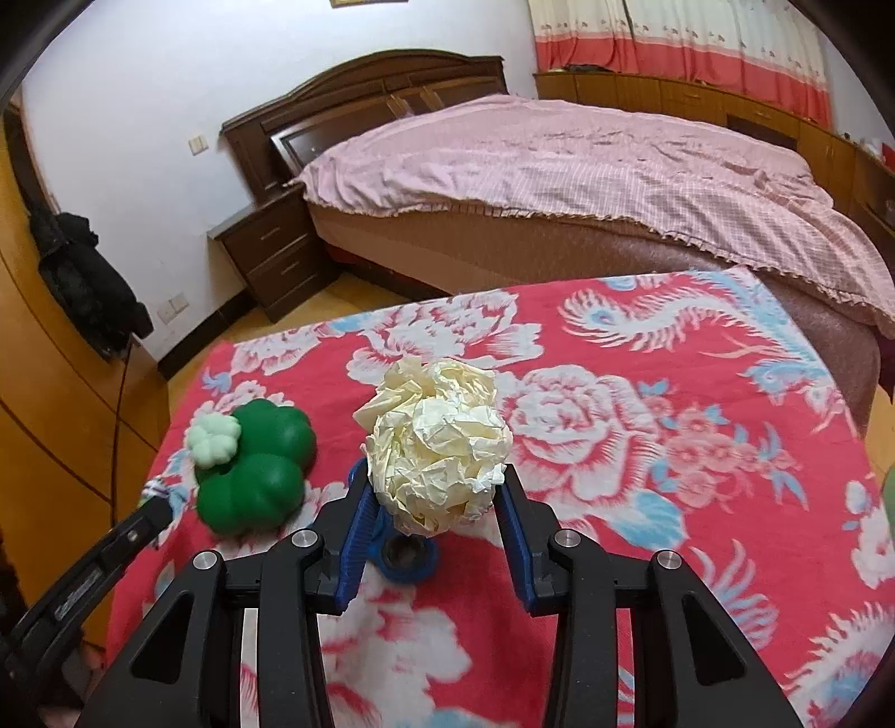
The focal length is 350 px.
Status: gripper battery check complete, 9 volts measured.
Looking at the crumpled cream paper ball at pixel (x=439, y=448), how wide is it? Roughly is fine.
47 mm
For the log: distance between the red floral cloth at pixel (x=643, y=504) and the crumpled cream paper ball at pixel (x=439, y=448)? Roughly is fine.
103 mm
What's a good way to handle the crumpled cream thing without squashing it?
Grip it lightly from both sides.
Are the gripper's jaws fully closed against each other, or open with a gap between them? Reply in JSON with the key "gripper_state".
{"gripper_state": "open"}
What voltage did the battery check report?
The battery check reported 9 volts.
Which of the red floral cloth at pixel (x=643, y=504) or the crumpled cream paper ball at pixel (x=439, y=448) is the shorter distance from the camera?
the crumpled cream paper ball
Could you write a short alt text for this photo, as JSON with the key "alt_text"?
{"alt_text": "A black gripper with a crumpled cream ball between its jaws above a red floral cloth, with a pink-covered bed in the background."}
